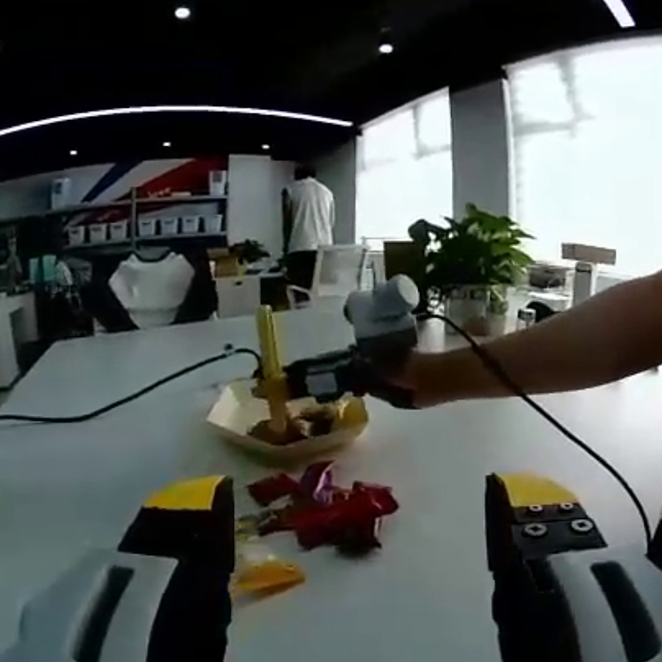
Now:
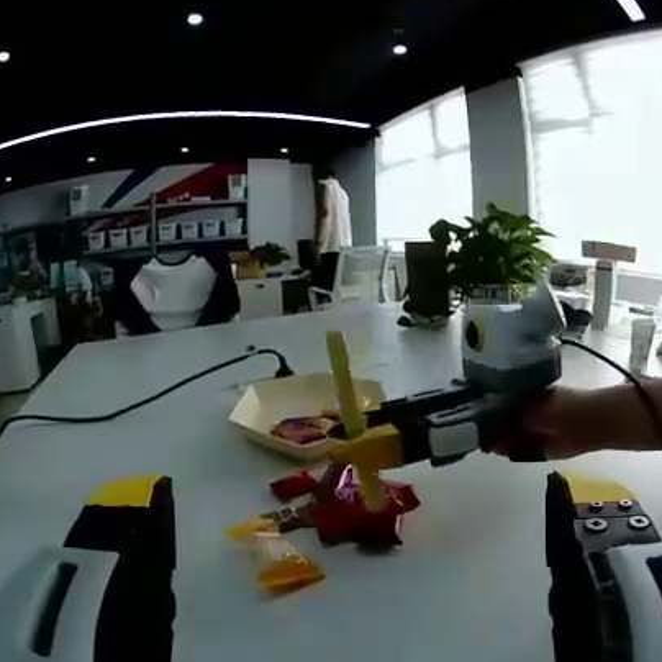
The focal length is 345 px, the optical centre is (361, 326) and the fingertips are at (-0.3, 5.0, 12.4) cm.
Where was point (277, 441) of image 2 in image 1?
[255, 443]
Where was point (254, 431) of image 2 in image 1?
[233, 432]
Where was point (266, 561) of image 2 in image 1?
[246, 565]
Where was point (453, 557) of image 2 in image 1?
[430, 560]
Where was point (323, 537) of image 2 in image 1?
[302, 540]
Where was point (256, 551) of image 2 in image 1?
[237, 555]
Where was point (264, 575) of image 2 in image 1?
[244, 579]
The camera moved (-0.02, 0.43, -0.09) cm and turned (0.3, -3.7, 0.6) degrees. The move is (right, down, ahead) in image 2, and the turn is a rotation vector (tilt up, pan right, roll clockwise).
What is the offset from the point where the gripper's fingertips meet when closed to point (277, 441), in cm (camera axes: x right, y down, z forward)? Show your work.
Same point in image 1: (255, 443)
Lens distortion: small
Without the rotation = (255, 443) rotated by (-0.3, 3.7, -0.6) degrees = (280, 444)
Shift in x = 280 - 277 = 3 px, too small to triangulate
Estimated depth: about 34.3 cm
Right of the camera: about -8.9 cm
Down from the camera: about 12.1 cm
From the fingertips = (right, down, depth) - fingertips = (-8.9, 12.1, 34.3) - (-0.3, 5.0, 12.4) = (-8.6, 7.1, 21.9) cm
If I closed now, would that point be between the fingertips? no
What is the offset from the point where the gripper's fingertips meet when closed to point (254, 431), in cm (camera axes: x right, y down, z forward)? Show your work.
Same point in image 1: (233, 432)
Lens distortion: too large to triangulate
Estimated depth: about 35.8 cm
Right of the camera: about -11.9 cm
Down from the camera: about 11.6 cm
From the fingertips = (right, down, depth) - fingertips = (-11.9, 11.6, 35.8) - (-0.3, 5.0, 12.4) = (-11.6, 6.6, 23.4) cm
If I closed now, would that point be between the fingertips? no
